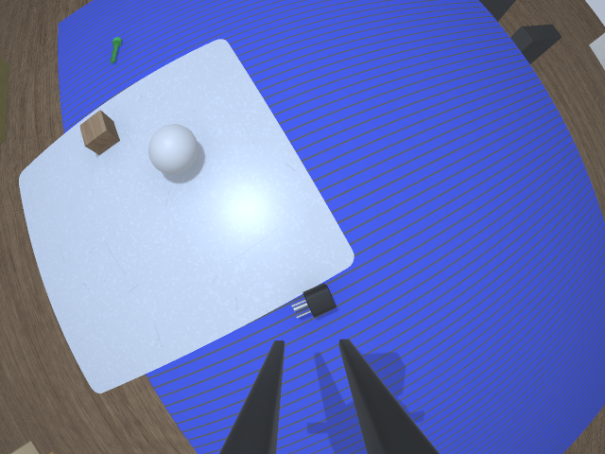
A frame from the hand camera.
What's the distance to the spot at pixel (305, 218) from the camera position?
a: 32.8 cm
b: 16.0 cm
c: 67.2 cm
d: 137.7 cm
a
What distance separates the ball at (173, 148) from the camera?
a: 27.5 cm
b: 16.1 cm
a
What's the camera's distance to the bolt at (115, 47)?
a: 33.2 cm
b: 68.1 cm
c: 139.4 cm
a
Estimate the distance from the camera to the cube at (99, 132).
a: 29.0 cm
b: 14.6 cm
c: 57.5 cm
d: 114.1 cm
a
